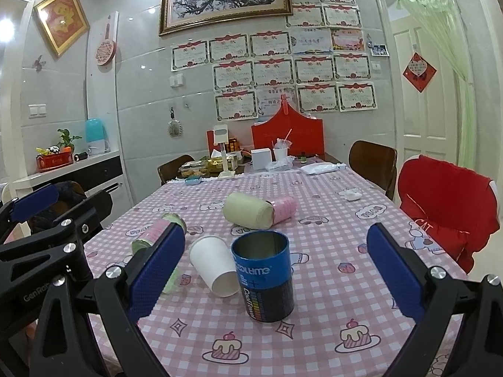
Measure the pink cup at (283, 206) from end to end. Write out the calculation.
True size ≈ 5.3 cm
Opposite edges: (282, 196), (286, 219)
Size in pixels = √((286 − 282)² + (219 − 196)²) = 23 px
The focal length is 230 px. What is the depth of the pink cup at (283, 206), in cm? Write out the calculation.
Depth = focal length × true size / size in pixels = 230 × 5.3 / 23 = 53.0 cm
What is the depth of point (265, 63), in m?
1.41
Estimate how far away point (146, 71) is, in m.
1.40
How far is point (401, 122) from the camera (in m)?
1.49
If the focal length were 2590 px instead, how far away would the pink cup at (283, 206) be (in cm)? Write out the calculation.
Depth = focal length × true size / size in pixels = 2590 × 5.3 / 23 = 596.8 cm
